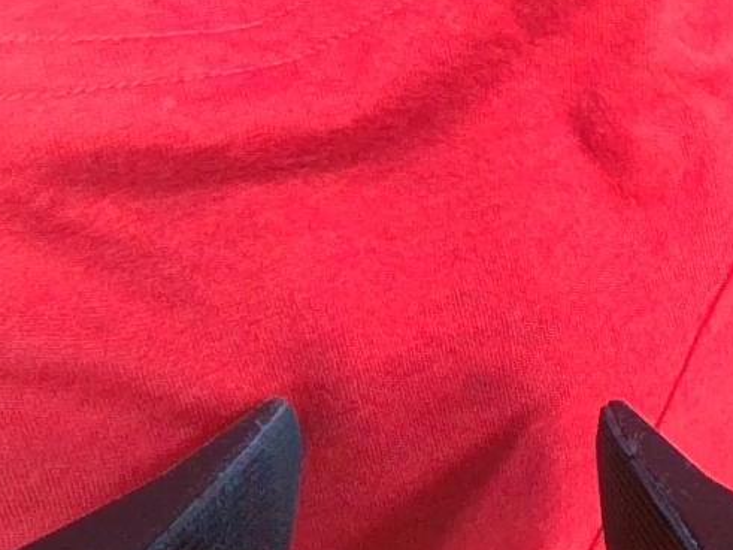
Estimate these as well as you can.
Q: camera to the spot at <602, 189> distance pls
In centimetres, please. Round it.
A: 16 centimetres
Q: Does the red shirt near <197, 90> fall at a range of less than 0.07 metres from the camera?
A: no
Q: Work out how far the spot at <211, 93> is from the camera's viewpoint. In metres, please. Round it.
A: 0.15 metres
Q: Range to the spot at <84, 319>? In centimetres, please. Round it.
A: 15 centimetres
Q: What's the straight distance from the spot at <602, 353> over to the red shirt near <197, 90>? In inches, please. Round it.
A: 3 inches
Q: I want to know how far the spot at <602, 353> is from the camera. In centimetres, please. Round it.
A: 17 centimetres
